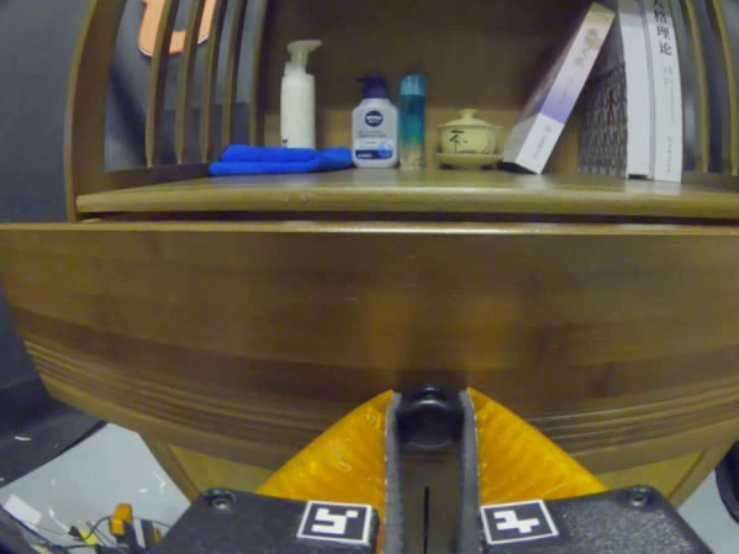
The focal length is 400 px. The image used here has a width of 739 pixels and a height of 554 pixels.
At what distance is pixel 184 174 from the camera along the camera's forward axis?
376 millimetres

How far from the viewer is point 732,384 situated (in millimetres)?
132

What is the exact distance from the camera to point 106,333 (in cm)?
17.7

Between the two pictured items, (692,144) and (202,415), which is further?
(692,144)

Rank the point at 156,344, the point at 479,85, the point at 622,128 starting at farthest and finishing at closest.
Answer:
1. the point at 479,85
2. the point at 622,128
3. the point at 156,344

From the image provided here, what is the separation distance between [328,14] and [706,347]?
0.628 metres

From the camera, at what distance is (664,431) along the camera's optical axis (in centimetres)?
14.5

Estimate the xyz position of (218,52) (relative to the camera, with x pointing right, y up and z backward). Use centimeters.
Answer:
(-19.7, 29.6, -37.8)

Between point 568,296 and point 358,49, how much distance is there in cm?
51.8

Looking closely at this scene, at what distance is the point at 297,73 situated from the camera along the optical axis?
0.435 m

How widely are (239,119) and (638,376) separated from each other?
1.814 ft

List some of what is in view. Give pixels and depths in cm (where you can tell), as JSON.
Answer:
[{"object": "white pump bottle", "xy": [297, 96], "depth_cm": 44.3}, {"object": "countertop", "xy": [437, 198]}, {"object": "small lidded cup", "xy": [468, 136], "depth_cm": 42.1}, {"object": "folded blue cloth", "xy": [278, 159], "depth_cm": 41.3}, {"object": "white-and-blue bottle", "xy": [375, 124], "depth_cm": 47.7}]

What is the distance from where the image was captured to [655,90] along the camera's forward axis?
0.280m

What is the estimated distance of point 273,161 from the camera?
414 millimetres

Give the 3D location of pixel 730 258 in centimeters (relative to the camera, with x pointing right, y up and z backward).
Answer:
(14.8, 0.4, -11.4)

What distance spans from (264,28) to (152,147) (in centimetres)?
32.0

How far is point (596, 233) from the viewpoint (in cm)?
12.2

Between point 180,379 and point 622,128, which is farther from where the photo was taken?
point 622,128
